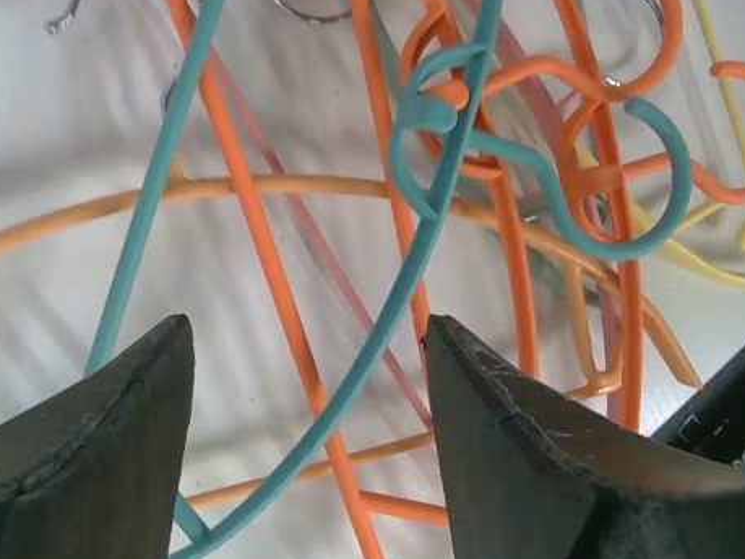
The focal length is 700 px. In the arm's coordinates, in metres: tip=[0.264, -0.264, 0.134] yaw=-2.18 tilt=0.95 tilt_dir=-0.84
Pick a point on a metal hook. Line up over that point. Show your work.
Metal hook: pixel (310, 18)
Where the gripper would land: (215, 301)
Gap right in the image ≈ 0.039 m
Gap up in the image ≈ 0.112 m
Image right, in the arm's axes = (cos(yaw), sin(yaw)) = (cos(-2.18), sin(-2.18)) = (-0.572, -0.820)
Image up, in the arm's axes = (-sin(yaw), cos(yaw)) = (0.820, -0.572)
Move = gap right × image right + gap up × image up = 0.039 × (-0.572, -0.820) + 0.112 × (0.820, -0.572) = (0.070, -0.096) m
Target = tip + move = (0.264, -0.264) + (0.070, -0.096) = (0.334, -0.360) m
Length of the move = √(0.070² + (-0.096)²) = 0.119 m
Lined up before the move (within 0.02 m)? 0.119 ≥ 0.02, so no
